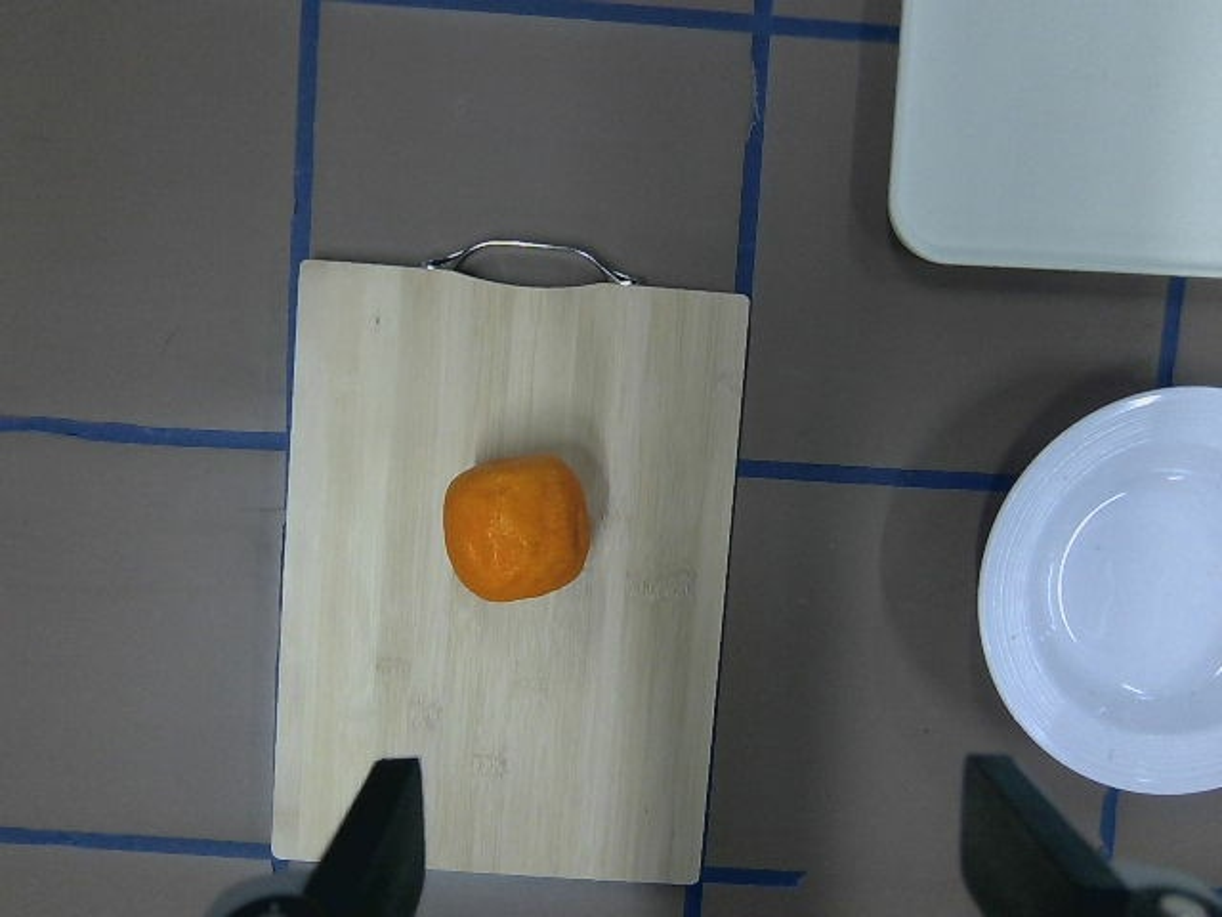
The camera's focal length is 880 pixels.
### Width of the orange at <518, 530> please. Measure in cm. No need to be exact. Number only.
7

